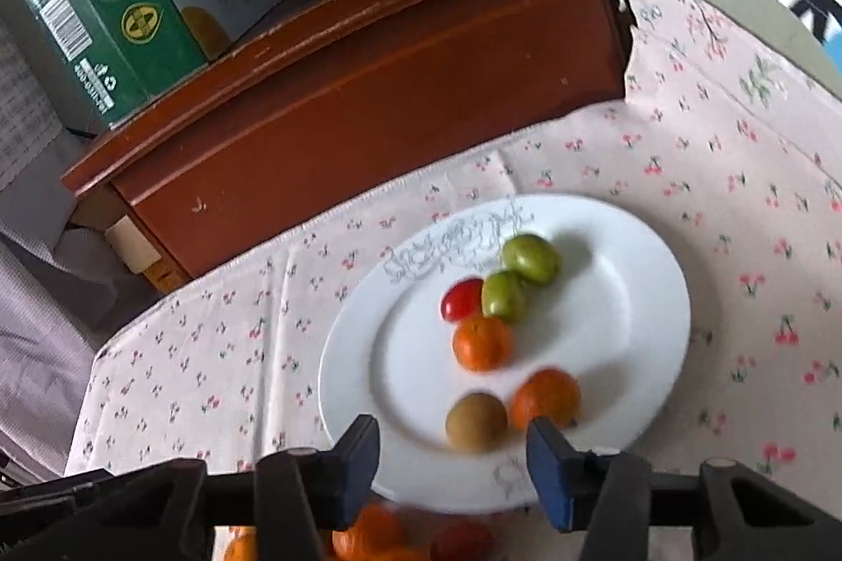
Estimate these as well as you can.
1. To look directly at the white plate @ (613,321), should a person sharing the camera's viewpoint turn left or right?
Right
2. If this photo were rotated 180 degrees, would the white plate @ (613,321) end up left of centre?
Yes
